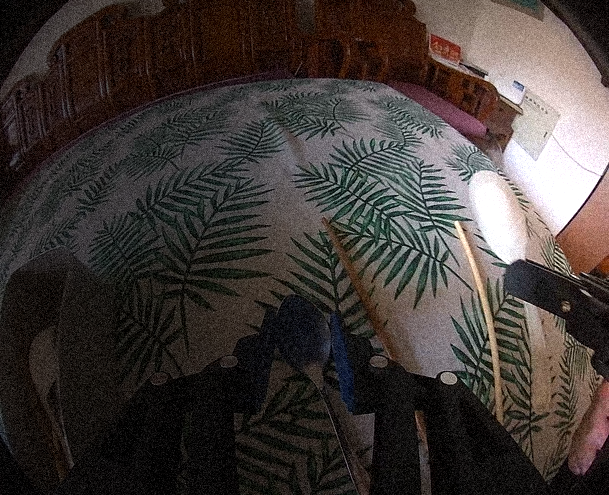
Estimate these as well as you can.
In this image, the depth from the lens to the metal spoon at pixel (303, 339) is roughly 12 centimeters.
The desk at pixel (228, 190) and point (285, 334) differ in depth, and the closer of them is point (285, 334).
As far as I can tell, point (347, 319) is 13 centimeters from the camera.
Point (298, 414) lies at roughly 10 centimeters from the camera.
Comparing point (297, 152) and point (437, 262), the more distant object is point (297, 152).
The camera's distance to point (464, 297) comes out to 14 centimeters.
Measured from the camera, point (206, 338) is 12 centimeters away.
